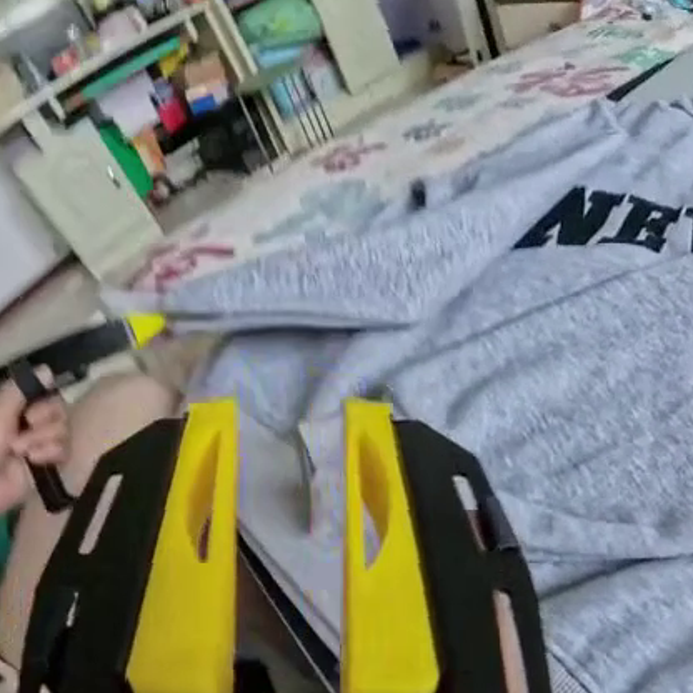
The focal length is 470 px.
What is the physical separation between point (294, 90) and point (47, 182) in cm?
149.9

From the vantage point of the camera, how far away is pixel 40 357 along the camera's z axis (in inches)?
12.19

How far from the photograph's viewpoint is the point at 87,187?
2178mm

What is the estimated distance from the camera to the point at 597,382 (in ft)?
1.008

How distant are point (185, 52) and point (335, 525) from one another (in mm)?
2901

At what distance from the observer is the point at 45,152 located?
1973 millimetres

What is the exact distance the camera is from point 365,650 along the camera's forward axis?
0.195 ft

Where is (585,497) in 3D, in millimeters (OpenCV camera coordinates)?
(138, 80, 243)

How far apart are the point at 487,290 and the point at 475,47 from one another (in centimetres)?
262.2

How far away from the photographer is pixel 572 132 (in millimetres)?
600

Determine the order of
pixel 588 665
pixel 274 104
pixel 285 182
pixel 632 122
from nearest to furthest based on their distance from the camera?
pixel 588 665, pixel 632 122, pixel 285 182, pixel 274 104

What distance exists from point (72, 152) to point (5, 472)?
2.346 meters

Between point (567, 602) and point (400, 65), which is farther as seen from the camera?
point (400, 65)

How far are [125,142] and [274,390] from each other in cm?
258.7

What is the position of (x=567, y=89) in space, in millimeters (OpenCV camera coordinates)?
(433, -506, 815)

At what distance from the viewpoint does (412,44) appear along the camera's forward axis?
2.977 m

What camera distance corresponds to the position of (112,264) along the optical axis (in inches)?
93.81

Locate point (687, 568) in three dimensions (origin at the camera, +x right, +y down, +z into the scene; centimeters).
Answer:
(17.6, 10.2, 18.8)

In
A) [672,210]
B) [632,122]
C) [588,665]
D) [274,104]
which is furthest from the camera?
[274,104]

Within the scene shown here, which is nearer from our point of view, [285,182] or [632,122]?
[632,122]

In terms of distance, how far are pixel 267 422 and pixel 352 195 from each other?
0.469m

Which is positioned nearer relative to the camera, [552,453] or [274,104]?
[552,453]

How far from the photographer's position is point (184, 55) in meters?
2.374
